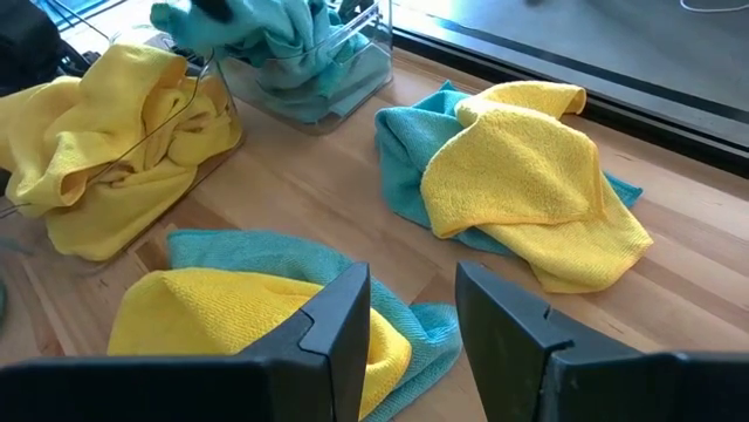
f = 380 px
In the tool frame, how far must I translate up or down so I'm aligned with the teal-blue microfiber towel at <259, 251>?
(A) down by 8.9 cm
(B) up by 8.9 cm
(A)
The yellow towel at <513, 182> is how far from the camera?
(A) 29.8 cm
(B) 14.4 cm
(A)
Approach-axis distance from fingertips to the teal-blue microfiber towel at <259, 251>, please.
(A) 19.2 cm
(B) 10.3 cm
(A)
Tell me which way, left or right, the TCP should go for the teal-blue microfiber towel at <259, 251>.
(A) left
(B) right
(A)
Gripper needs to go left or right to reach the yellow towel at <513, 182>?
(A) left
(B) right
(B)
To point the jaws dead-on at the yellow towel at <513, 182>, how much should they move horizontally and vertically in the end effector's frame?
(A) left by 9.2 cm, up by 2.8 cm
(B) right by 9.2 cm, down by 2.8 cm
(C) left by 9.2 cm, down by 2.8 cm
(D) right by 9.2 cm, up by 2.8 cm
(B)
